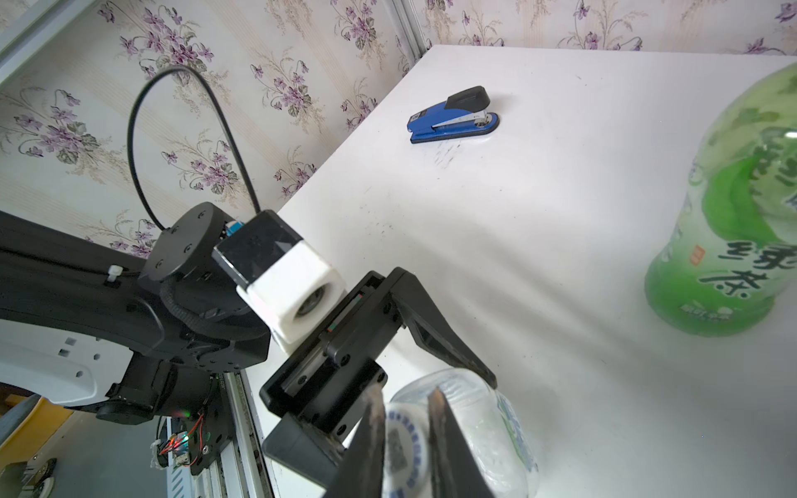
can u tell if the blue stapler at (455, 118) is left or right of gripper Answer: right
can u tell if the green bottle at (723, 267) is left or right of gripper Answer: right
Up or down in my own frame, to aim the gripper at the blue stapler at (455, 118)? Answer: up
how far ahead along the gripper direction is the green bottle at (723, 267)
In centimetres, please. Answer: approx. 8 cm
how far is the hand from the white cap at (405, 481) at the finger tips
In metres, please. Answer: approx. 0.02 m
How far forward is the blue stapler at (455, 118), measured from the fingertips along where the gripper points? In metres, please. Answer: approx. 0.42 m
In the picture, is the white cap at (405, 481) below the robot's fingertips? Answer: yes
